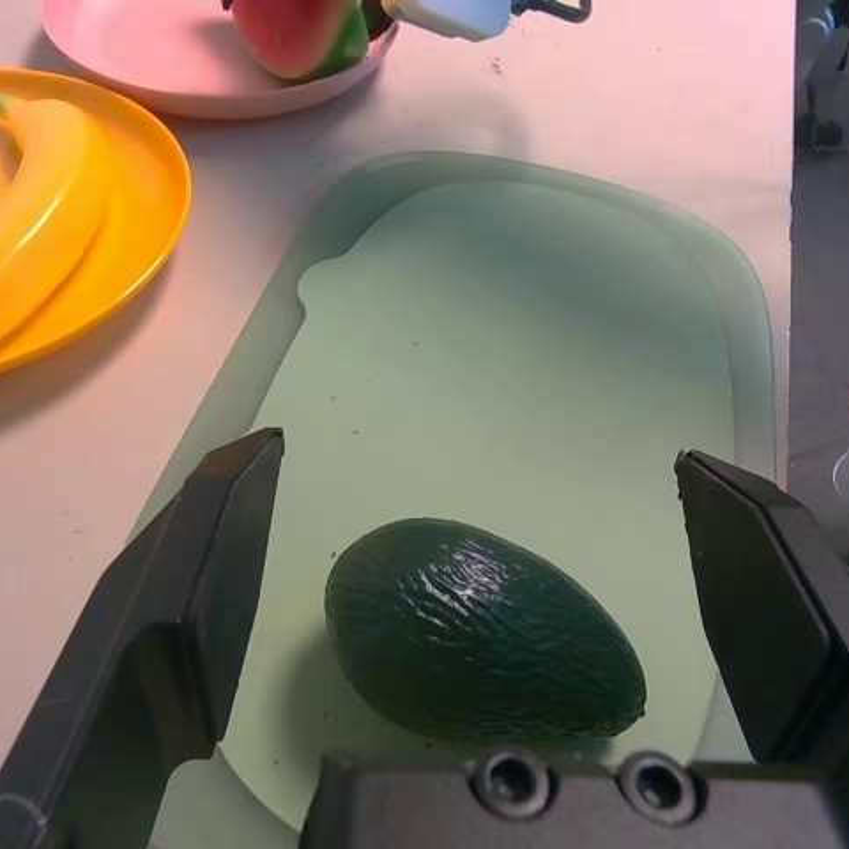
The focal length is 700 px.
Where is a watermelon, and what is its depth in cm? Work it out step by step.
Location: (303, 39)
Endpoints: (244, 40), (368, 40)
Apparent size = 368 − 244 = 124 px
True size ≈ 6.2 cm
Distance = focal length × true size ÷ apparent size = 700 × 6.2 ÷ 124 = 35.0 cm
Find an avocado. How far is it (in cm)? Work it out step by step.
Location: (467, 641)
Endpoints: (485, 531), (485, 740)
Apparent size = 740 − 531 = 209 px
True size ≈ 4.6 cm
Distance = focal length × true size ÷ apparent size = 700 × 4.6 ÷ 209 = 15.4 cm
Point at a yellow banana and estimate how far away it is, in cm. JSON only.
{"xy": [39, 229], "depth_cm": 25.7}
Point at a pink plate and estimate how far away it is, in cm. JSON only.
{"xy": [177, 53], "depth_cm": 37.4}
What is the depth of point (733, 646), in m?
0.102
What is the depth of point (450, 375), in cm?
26.1
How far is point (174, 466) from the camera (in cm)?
23.4
